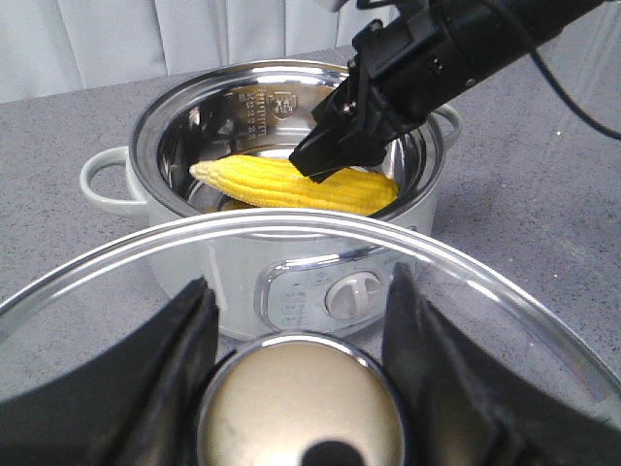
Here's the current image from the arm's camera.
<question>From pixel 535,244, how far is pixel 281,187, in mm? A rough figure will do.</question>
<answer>272 mm</answer>
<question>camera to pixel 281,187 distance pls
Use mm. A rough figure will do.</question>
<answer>363 mm</answer>
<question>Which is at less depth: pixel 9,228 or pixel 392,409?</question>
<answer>Pixel 392,409</answer>
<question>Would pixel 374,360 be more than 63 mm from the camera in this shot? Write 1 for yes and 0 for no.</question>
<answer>1</answer>
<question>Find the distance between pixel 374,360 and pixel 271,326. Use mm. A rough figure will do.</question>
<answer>230 mm</answer>
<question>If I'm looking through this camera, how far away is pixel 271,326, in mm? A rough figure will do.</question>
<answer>320 mm</answer>
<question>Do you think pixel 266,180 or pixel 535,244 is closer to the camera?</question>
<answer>Pixel 266,180</answer>
